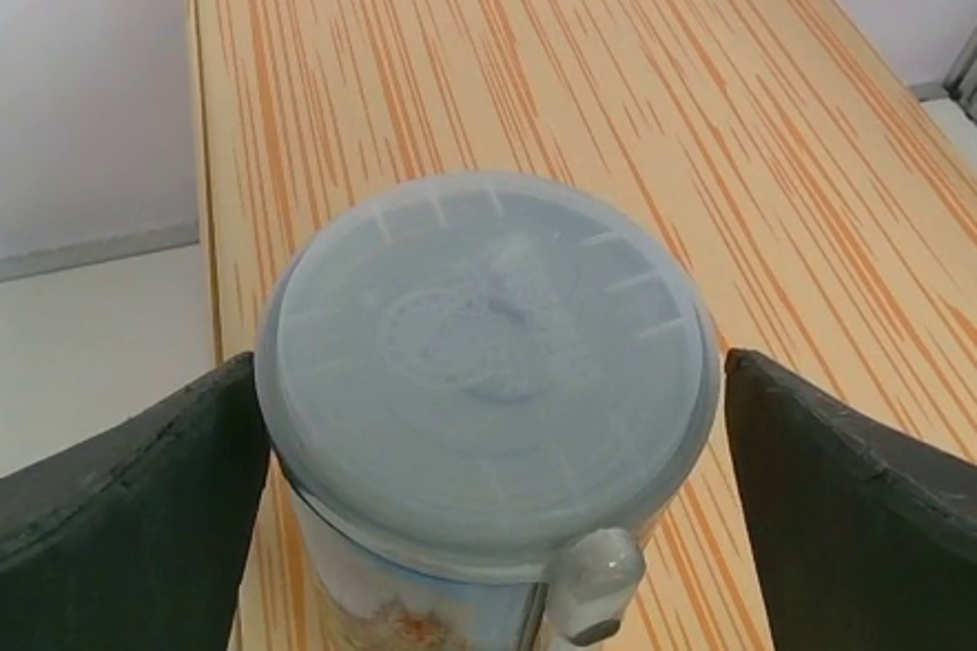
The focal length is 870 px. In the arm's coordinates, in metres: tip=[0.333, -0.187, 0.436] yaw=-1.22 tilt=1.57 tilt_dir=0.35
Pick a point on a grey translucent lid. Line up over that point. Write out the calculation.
Grey translucent lid: pixel (490, 359)
Going straight down, the gripper lands at: (496, 374)
Error right in the image ≈ -0.003 m
Error up in the image ≈ -0.017 m
Image right, in the arm's axes = (cos(yaw), sin(yaw)) = (cos(-1.22), sin(-1.22)) = (0.344, -0.939)
Image up, in the arm's axes = (-sin(yaw), cos(yaw)) = (0.939, 0.344)
Move = error right * image right + error up * image up = -0.003 * (0.344, -0.939) + (-0.017) * (0.939, 0.344) = (-0.017, -0.003) m
New position = tip + move = (0.333, -0.187) + (-0.017, -0.003) = (0.316, -0.190) m
Distance to move = sqrt((-0.017)^2 + (-0.003)^2) = 0.017 m
Lined up before moving (within 0.02 m)? 0.017 < 0.02, so yes
